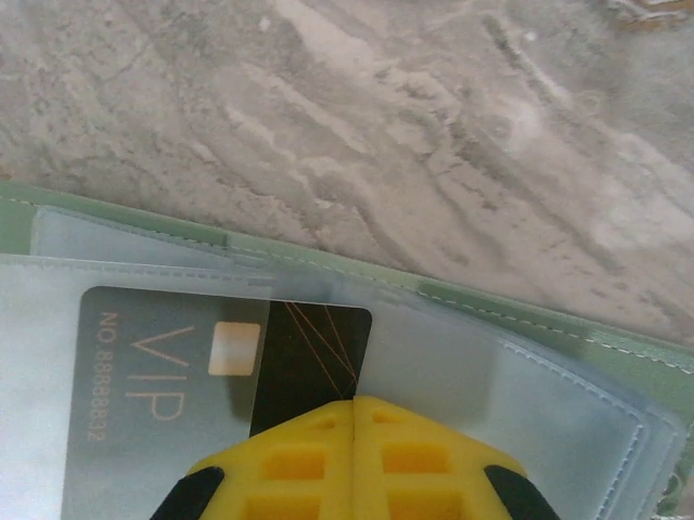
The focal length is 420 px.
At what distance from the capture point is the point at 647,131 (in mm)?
78

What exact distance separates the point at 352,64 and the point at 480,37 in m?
0.025

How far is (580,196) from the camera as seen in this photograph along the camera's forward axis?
0.082 metres

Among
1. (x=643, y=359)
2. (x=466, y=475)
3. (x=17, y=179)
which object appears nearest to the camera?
(x=466, y=475)

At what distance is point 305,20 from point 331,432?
3.21 inches

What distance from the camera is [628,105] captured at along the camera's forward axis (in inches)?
3.07

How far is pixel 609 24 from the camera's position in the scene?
0.251 feet

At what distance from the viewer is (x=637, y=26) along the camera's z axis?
0.249 ft

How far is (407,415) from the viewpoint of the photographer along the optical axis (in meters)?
0.082

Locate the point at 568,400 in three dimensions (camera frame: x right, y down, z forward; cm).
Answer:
(4.5, 2.8, 8.5)

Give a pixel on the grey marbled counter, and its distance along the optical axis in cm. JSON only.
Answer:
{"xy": [380, 130], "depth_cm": 8.8}

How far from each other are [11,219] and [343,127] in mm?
89

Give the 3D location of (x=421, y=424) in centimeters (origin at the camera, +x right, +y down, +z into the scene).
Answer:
(1.3, 3.0, 7.8)

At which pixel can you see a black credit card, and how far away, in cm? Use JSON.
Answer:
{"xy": [315, 358], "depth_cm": 9.2}

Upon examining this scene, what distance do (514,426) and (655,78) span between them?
72 mm

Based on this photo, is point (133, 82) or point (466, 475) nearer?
point (466, 475)

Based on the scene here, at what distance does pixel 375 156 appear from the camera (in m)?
0.089

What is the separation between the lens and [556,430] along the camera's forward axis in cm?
8.6

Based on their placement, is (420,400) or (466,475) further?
(420,400)

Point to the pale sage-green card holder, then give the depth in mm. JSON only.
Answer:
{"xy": [591, 345], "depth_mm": 86}
